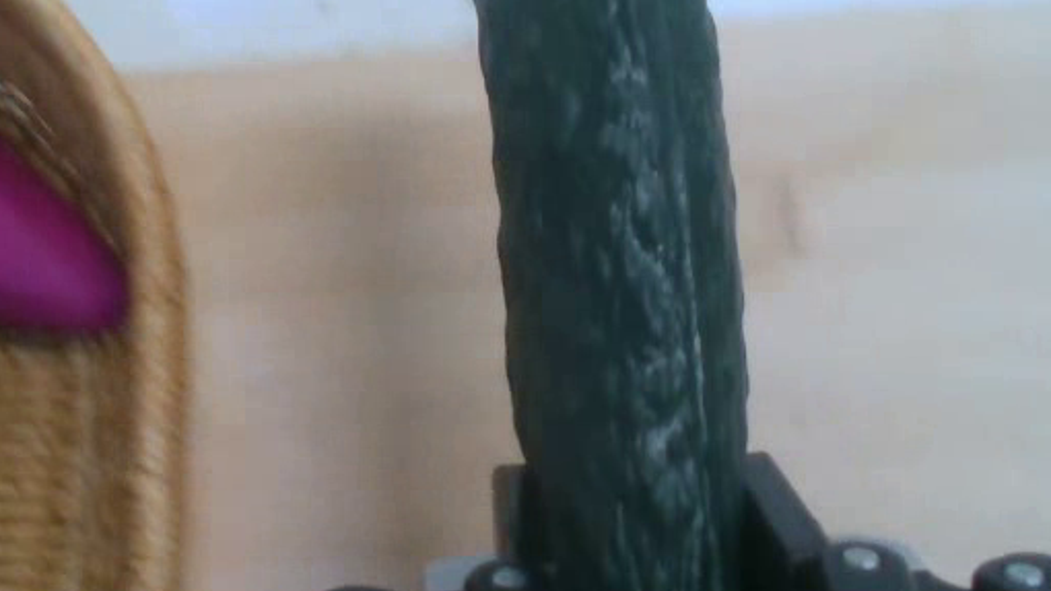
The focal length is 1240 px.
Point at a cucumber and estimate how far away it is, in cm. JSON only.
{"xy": [619, 252], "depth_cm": 15.3}
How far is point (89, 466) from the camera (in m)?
0.322
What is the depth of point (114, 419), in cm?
32.5
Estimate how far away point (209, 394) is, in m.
0.325
